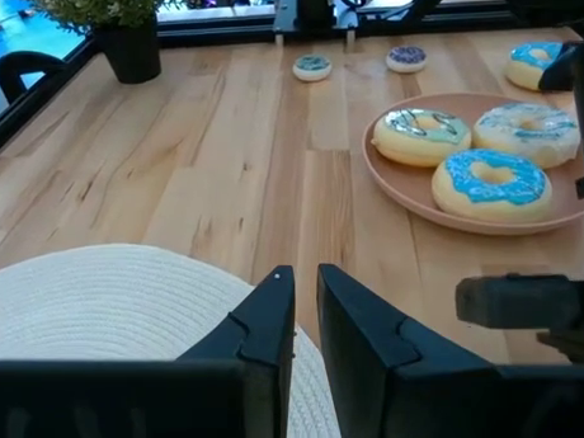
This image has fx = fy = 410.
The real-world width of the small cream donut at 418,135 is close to 8.0 centimetres.
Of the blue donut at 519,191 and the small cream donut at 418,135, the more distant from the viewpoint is the small cream donut.
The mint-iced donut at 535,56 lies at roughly 44.7 centimetres from the camera.
